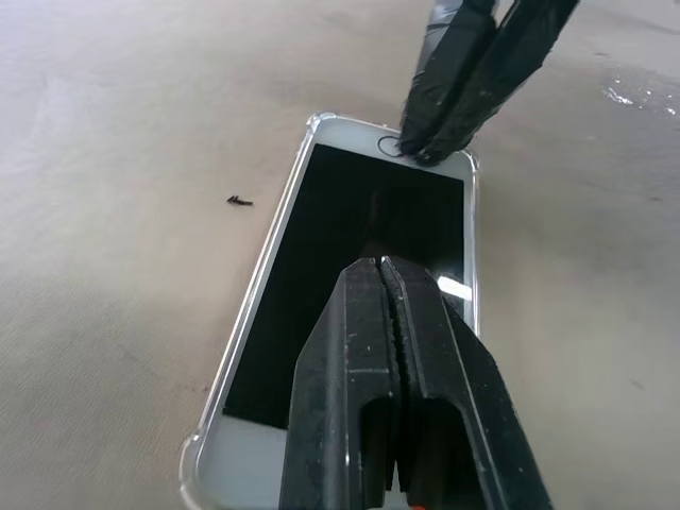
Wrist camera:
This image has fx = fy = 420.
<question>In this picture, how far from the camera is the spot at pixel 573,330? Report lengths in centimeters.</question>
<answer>About 11.4 cm from the camera.</answer>
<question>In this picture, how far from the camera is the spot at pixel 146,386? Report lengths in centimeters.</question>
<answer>About 9.0 cm from the camera.</answer>
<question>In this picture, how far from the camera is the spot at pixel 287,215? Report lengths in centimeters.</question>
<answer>About 12.4 cm from the camera.</answer>
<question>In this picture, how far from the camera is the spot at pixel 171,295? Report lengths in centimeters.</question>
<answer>About 10.4 cm from the camera.</answer>
